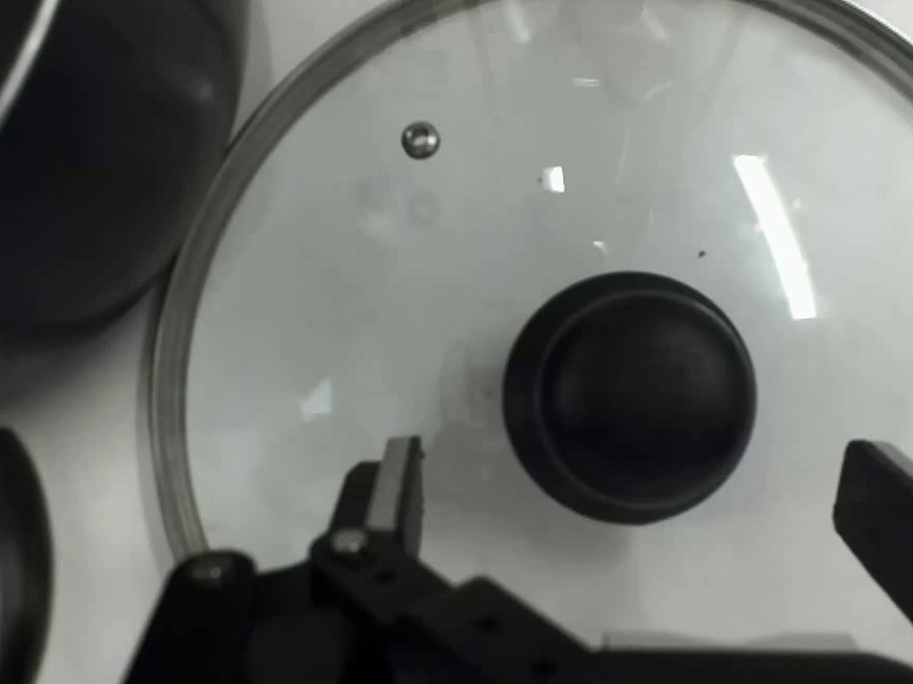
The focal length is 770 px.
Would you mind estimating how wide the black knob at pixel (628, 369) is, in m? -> 0.054 metres
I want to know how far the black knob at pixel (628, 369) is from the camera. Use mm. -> 160 millimetres
